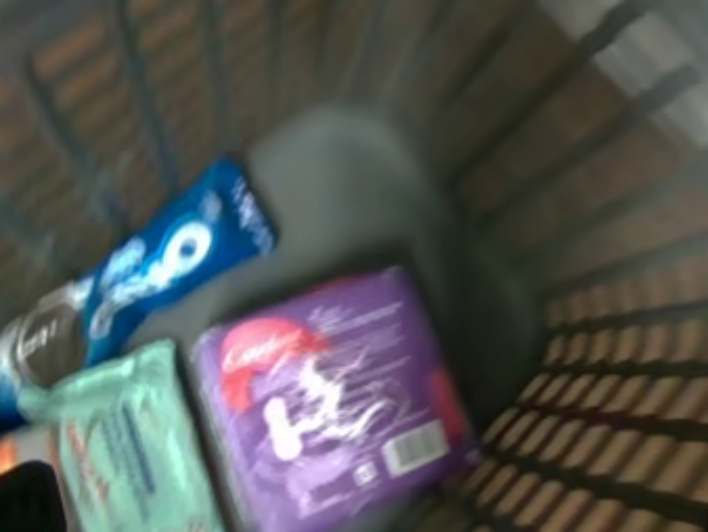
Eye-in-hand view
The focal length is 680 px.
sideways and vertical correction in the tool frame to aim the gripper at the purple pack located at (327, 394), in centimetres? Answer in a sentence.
You'd move 2.8 cm to the left and 15.0 cm down.
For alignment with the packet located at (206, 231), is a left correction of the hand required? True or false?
True.
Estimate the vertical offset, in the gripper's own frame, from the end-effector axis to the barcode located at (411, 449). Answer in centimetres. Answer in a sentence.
The gripper's vertical error to the barcode located at (411, 449), expressed in its own frame, is 18.2 cm down.
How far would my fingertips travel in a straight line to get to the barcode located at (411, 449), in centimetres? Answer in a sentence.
It measures 28.3 cm.
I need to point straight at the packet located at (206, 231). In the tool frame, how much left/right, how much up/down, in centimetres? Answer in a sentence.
The sideways and vertical offset from the gripper's axis to the packet located at (206, 231) is 10.1 cm to the left and 8.5 cm down.
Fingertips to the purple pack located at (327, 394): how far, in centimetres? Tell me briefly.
26.9 cm.
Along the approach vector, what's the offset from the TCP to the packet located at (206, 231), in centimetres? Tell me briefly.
Still 28.8 cm.
